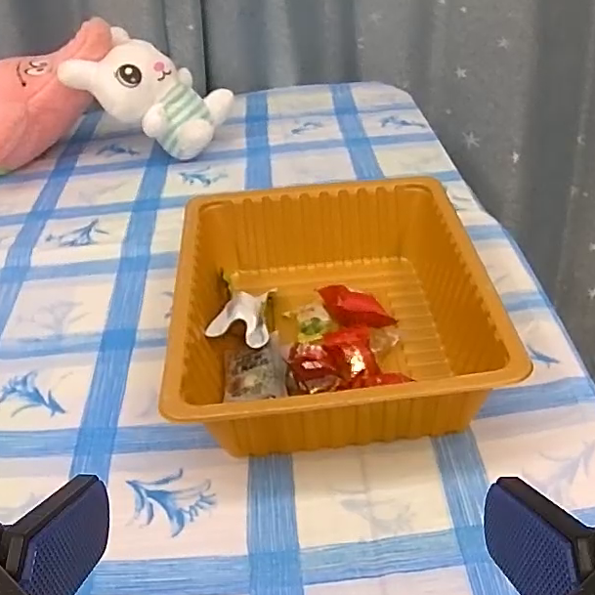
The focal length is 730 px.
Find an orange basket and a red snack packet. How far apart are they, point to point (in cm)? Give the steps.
Orange basket: at (394, 238), depth ≈ 61.7 cm
Red snack packet: at (350, 304), depth ≈ 52.6 cm
Gap across the image ≈ 7.2 cm
Depth gap = 61.7 - 52.6 = 9.1 cm
Distance = √(gap across the image² + depth gap²) = √(7.2² + 9.1²) = 11.6 cm
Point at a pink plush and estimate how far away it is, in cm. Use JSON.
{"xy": [14, 110], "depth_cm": 76.6}
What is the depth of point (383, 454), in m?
0.444
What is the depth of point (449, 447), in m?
0.442
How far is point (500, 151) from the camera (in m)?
1.105
